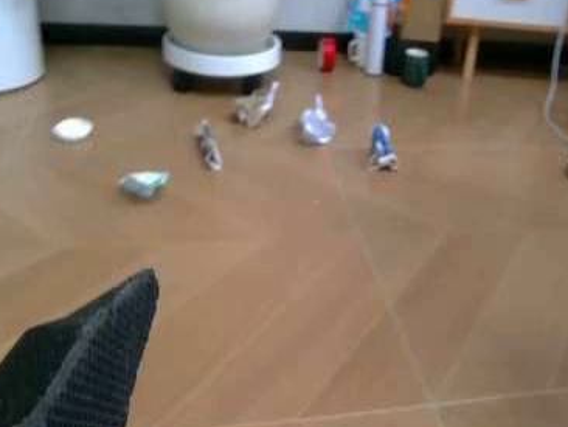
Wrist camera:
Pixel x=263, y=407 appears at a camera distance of 27.7 in.
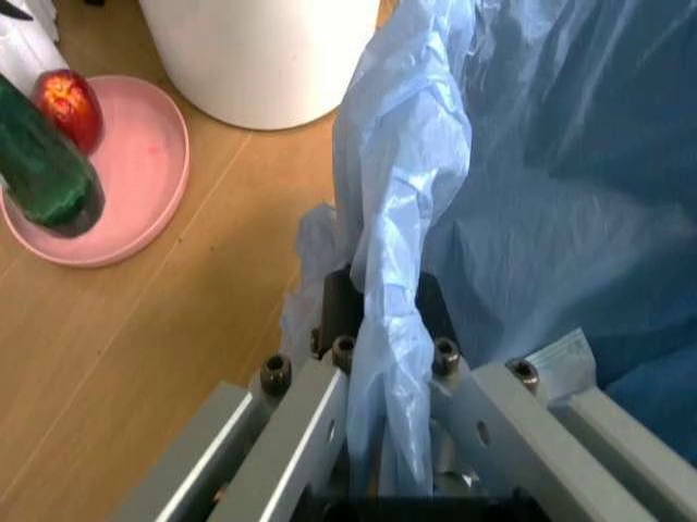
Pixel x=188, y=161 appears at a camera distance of 18.0 in.
